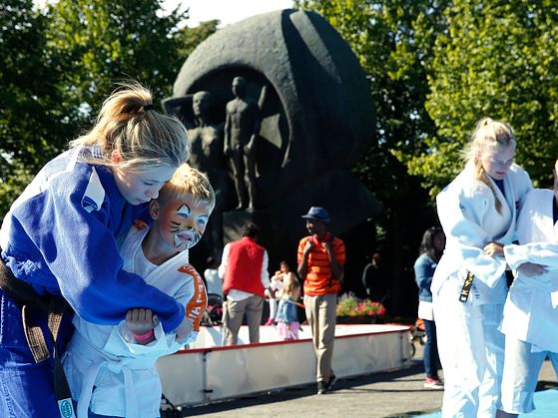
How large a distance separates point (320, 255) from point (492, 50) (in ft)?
51.4

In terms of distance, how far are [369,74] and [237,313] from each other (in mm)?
24424

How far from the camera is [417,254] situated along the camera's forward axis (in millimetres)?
35238

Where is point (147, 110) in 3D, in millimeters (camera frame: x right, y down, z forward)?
(-437, -328, 3178)

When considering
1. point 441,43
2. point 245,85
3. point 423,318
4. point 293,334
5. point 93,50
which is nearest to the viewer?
point 423,318

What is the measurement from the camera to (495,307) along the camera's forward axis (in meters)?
5.46

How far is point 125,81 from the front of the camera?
161 inches

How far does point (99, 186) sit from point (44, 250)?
0.27 meters

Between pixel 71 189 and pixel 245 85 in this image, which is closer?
pixel 71 189

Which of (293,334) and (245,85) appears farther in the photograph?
(245,85)

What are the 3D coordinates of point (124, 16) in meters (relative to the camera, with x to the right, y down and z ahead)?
(-6.33, -7.88, 39.16)

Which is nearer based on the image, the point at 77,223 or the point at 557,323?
the point at 77,223

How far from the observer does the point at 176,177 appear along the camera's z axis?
11.4 ft

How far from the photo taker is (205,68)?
20.3 metres

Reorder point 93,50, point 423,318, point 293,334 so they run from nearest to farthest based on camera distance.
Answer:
point 423,318 → point 293,334 → point 93,50

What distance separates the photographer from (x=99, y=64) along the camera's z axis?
1516 inches

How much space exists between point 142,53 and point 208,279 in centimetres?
2153

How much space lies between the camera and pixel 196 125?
20275mm

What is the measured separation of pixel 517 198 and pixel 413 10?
31.5 m

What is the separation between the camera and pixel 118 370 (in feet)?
10.6

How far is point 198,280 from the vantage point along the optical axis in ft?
11.2

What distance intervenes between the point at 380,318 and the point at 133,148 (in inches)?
627

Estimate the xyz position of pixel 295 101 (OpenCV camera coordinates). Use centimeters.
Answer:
(33, -211, 1874)
